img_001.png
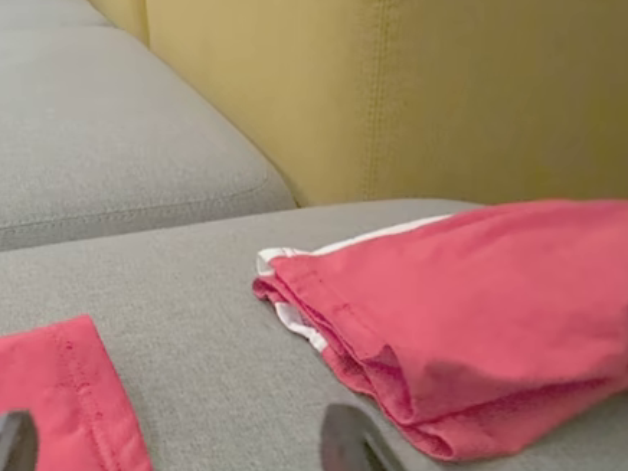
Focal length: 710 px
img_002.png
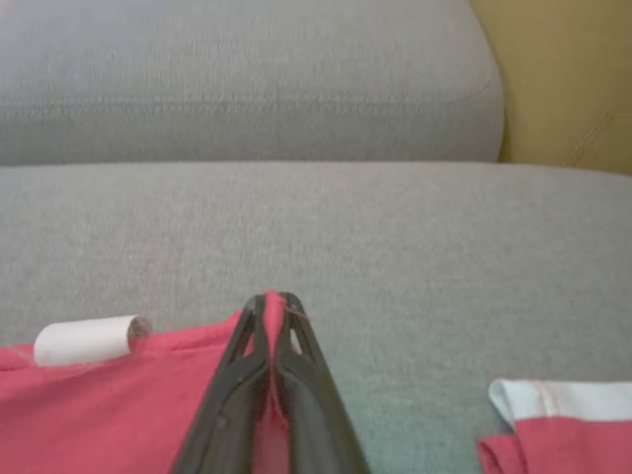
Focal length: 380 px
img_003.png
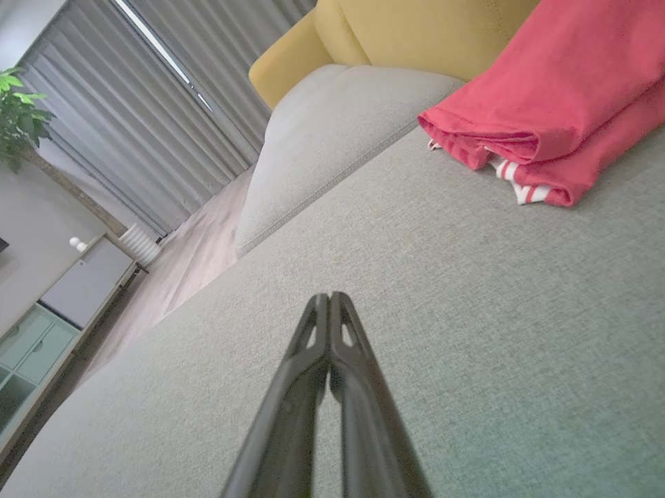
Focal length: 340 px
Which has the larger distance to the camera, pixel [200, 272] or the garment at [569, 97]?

pixel [200, 272]

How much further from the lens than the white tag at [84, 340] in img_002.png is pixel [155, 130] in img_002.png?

roughly 19.9 centimeters

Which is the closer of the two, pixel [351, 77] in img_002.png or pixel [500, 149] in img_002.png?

pixel [351, 77] in img_002.png

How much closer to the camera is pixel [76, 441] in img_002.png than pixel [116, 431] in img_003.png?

20.5 centimeters

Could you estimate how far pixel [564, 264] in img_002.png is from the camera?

roughly 20.3 centimeters

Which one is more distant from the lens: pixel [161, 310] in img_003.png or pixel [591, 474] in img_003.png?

pixel [161, 310] in img_003.png

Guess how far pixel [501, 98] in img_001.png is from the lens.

roughly 63.4 centimeters

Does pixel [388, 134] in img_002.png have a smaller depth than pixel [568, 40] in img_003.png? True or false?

false

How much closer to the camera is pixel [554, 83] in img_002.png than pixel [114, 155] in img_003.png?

313.2 centimeters

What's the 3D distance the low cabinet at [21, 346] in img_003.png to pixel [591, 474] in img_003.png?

roughly 247.6 centimeters

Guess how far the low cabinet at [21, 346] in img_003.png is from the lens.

roughly 175.2 centimeters

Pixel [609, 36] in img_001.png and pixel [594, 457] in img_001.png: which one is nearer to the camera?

pixel [594, 457] in img_001.png

